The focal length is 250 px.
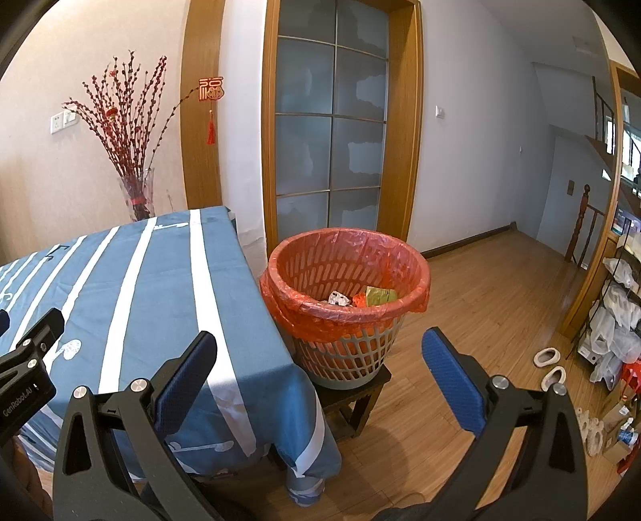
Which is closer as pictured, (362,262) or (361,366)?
(361,366)

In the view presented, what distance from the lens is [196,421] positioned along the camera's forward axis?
0.198 meters

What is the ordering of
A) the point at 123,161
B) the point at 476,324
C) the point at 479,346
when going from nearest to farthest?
the point at 123,161, the point at 479,346, the point at 476,324

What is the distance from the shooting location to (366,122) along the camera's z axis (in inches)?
57.94

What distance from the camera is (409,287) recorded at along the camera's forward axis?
0.449 metres

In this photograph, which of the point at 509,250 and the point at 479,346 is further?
the point at 509,250

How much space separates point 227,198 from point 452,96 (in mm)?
1720

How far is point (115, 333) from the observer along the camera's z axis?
0.722 ft

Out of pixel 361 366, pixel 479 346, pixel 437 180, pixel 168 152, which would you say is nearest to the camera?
pixel 361 366

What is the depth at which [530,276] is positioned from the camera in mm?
1735

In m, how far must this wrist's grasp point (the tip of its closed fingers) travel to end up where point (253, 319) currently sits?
0.169

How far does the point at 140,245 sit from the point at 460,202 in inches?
88.73

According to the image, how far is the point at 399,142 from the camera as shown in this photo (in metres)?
1.465

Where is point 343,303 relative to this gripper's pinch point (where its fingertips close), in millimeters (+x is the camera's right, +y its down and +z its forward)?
(48, 51, 373)

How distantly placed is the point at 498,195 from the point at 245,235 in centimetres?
273.1

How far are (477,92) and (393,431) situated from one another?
247.2cm

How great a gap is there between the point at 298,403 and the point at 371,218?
5.744 feet

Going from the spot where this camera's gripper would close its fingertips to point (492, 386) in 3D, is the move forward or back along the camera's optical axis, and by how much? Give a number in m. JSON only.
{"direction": "back", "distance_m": 0.072}

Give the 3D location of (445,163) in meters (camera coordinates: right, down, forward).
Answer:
(0.952, -0.742, 1.598)

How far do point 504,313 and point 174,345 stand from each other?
1823mm

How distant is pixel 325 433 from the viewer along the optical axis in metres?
0.287

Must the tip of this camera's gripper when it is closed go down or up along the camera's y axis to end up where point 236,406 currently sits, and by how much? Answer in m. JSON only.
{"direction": "down", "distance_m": 0.113}

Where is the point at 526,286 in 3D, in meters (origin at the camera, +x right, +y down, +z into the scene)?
(1.811, 0.221, 1.599)

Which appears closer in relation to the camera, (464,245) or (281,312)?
(281,312)

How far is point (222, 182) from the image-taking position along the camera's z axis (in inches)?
38.93

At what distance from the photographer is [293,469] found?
30.0 centimetres

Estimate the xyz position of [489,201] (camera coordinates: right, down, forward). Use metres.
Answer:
(1.836, -0.644, 2.172)
